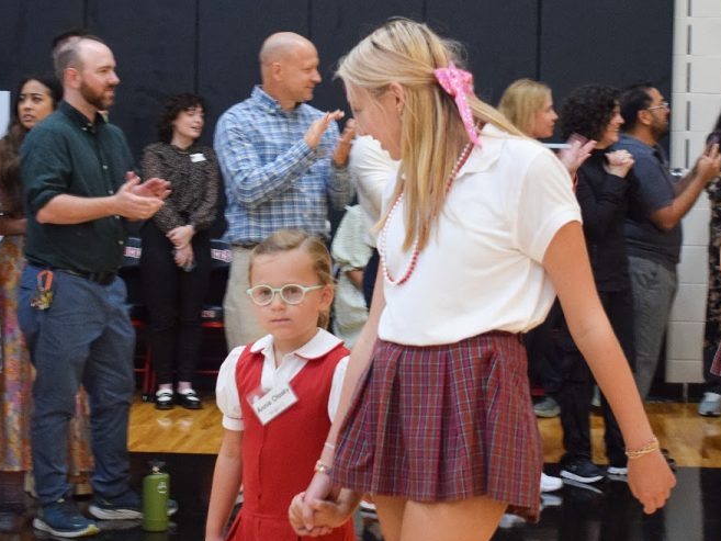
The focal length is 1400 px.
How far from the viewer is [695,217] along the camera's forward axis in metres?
8.13

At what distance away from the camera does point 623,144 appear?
601cm

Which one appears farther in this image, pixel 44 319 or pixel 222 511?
pixel 44 319

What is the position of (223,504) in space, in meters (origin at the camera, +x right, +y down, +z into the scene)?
(-0.28, 0.47, 2.85)

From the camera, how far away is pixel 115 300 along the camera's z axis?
4985mm

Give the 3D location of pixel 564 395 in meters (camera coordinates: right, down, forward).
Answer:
(0.85, 0.52, 5.84)

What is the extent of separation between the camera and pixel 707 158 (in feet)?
17.8

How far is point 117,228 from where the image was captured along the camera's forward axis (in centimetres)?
495

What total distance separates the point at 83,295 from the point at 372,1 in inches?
151

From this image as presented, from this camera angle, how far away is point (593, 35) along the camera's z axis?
26.3ft

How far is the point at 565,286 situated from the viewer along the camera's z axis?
236cm

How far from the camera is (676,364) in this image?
8.14m

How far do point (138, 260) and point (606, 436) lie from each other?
3.04 meters

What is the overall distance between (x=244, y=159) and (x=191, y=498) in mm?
1348

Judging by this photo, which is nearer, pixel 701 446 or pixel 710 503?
pixel 710 503

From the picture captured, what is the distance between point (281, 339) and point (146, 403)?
16.2ft

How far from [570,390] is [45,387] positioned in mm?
2181

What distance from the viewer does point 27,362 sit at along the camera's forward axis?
18.6 ft

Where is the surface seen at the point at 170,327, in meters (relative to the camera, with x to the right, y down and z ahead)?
(-1.05, 0.31, 7.74)

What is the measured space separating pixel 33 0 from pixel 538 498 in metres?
6.58

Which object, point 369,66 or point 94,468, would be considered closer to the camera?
point 369,66

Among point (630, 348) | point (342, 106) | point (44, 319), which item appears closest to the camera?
point (44, 319)

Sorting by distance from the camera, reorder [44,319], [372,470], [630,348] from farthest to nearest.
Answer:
1. [630,348]
2. [44,319]
3. [372,470]
